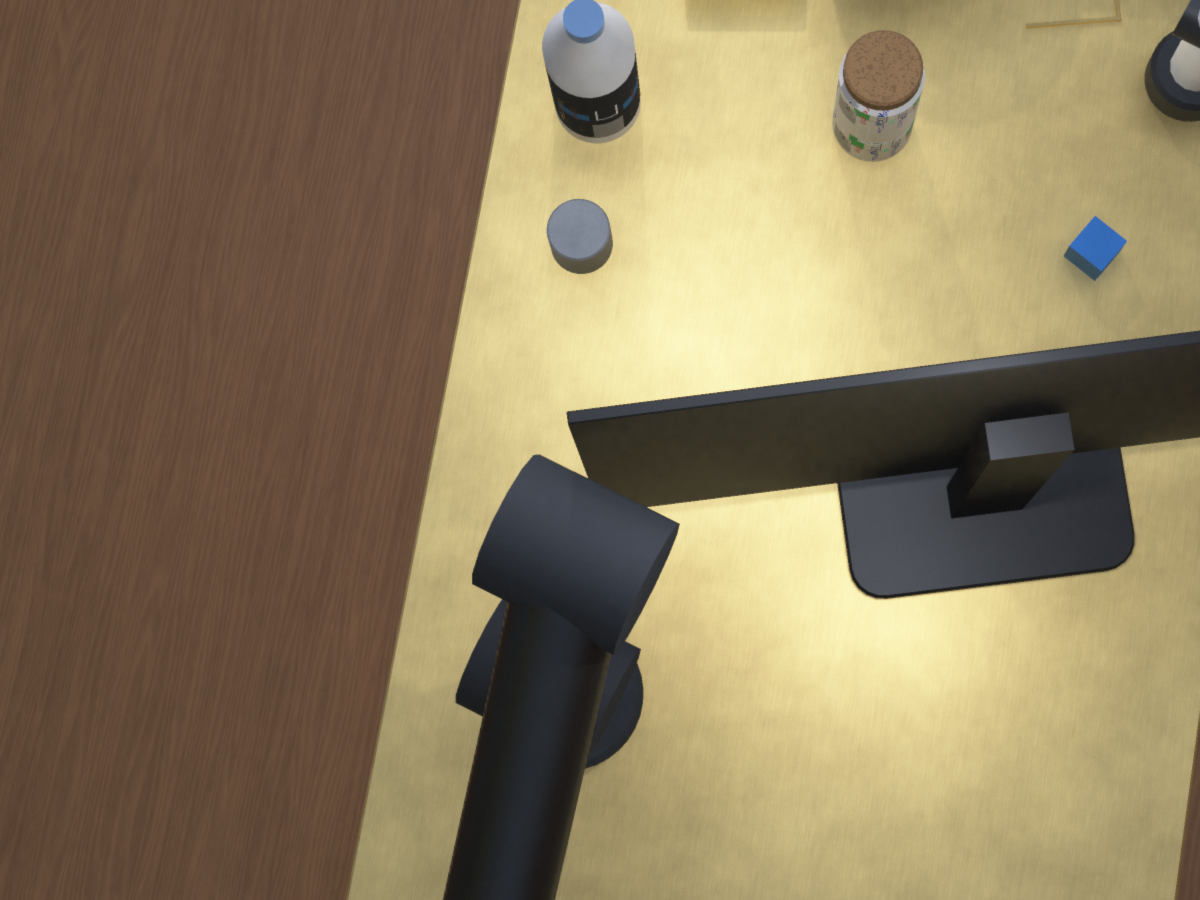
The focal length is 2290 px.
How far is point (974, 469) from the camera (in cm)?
158.6
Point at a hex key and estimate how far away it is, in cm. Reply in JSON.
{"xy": [1080, 20], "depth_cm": 183.3}
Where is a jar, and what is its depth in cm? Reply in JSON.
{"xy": [877, 95], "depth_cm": 169.1}
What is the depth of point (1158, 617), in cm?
175.2
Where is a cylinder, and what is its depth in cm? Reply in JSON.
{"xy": [580, 236], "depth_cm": 178.2}
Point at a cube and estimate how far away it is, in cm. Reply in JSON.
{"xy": [1095, 248], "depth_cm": 177.2}
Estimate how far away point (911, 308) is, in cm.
180.4
